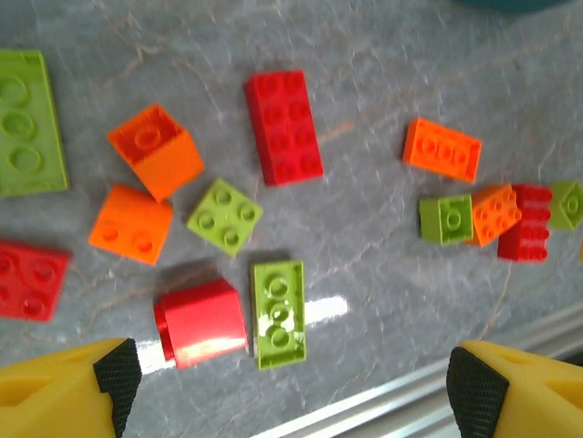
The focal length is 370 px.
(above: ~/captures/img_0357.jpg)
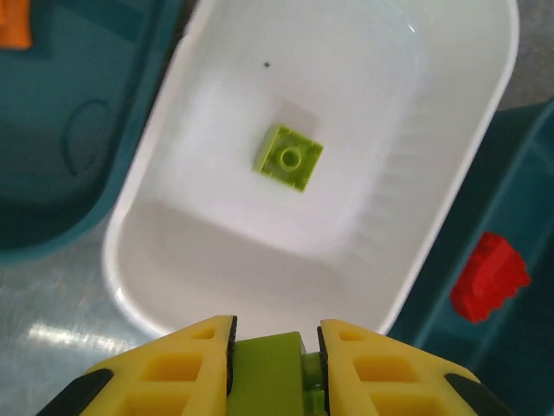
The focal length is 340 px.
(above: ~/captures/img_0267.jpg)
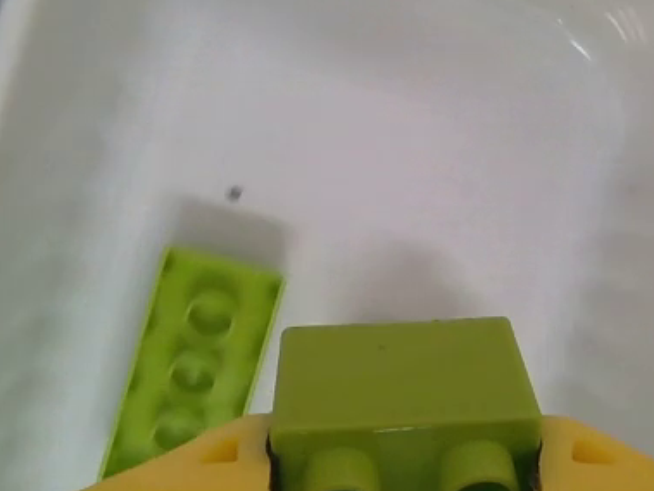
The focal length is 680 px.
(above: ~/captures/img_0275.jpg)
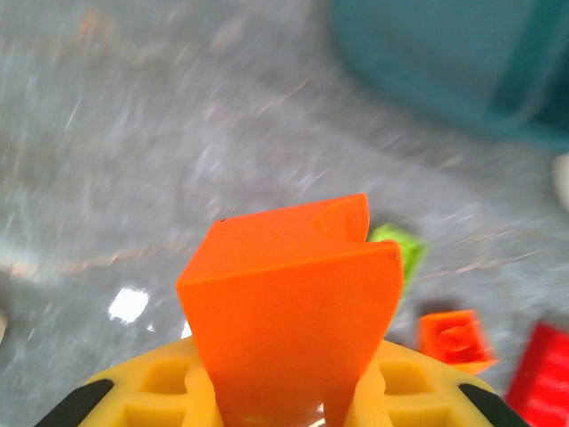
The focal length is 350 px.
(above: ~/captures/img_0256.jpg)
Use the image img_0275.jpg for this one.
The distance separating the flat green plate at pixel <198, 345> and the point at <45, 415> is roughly 0.043 m.
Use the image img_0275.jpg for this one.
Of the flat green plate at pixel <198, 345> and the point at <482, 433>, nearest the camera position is the point at <482, 433>.
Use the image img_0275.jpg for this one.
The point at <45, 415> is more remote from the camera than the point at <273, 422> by 0.104 m.
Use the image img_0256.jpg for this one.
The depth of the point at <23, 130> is 0.198 m.
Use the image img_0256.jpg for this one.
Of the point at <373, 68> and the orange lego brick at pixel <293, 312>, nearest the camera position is the orange lego brick at pixel <293, 312>.
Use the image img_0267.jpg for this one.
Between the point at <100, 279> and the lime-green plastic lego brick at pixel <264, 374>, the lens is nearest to the lime-green plastic lego brick at pixel <264, 374>.
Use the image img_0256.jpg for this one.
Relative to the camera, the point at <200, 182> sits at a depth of 0.209 m.
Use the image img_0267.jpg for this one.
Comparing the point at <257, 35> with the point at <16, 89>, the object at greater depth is the point at <257, 35>.
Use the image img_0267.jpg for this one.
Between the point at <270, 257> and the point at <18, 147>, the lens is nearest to the point at <18, 147>.
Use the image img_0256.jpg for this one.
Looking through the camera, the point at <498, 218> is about 0.226 m away.
